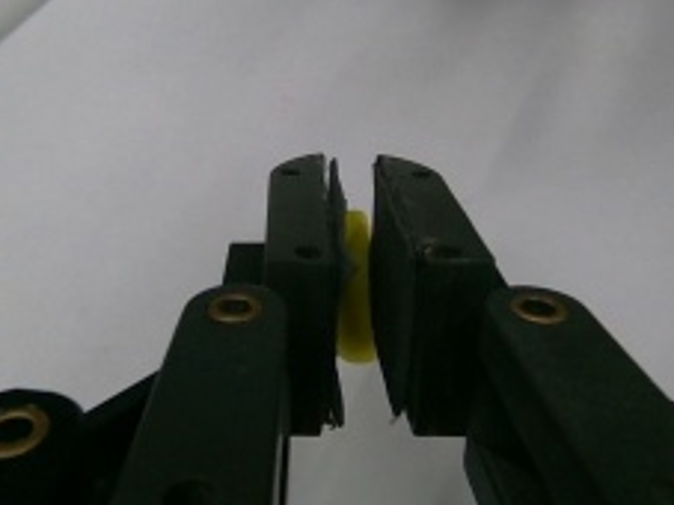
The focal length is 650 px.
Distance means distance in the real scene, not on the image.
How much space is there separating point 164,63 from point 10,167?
0.05 meters

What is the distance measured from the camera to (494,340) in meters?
0.07

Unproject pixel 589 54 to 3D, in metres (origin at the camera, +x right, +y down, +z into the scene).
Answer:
(0.070, -0.055, 0.179)

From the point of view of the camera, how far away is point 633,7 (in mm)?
189

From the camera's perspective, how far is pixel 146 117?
6.48 inches

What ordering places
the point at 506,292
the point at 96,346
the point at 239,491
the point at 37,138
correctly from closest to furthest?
the point at 239,491 → the point at 506,292 → the point at 96,346 → the point at 37,138

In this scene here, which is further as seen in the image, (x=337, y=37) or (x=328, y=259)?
(x=337, y=37)

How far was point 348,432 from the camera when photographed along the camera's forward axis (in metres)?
0.13

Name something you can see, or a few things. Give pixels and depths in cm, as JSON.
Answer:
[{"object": "small yellow bead", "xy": [357, 301], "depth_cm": 10.1}]

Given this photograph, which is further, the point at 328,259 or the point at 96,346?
the point at 96,346

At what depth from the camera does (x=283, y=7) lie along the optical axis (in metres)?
0.19

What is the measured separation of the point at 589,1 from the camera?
0.19m

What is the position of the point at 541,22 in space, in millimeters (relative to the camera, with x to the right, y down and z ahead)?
(59, -67, 185)

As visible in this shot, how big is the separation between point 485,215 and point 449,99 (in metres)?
0.04

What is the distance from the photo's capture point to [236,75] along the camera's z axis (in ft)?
0.56

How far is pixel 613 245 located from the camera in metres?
0.15

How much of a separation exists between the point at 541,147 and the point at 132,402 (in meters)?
0.13
